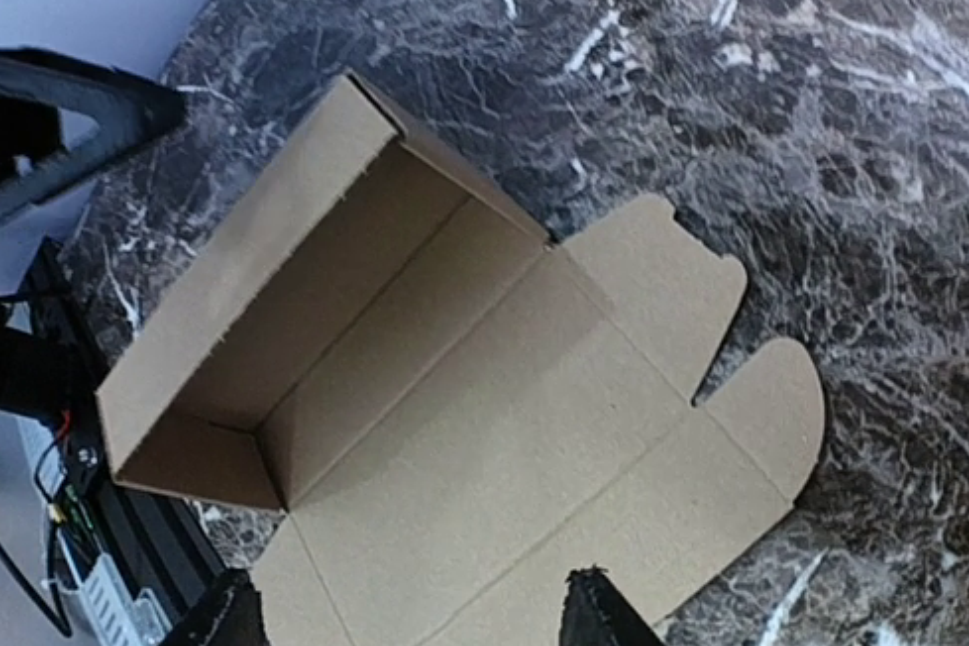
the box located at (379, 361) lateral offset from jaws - left 0.016 m
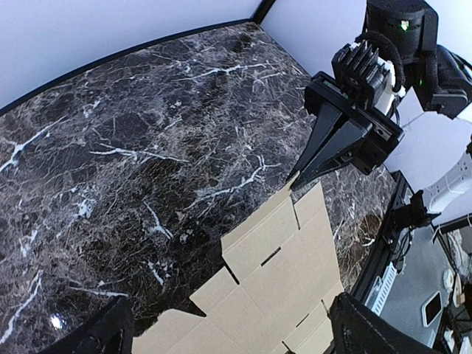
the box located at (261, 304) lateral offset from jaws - right 0.034 m
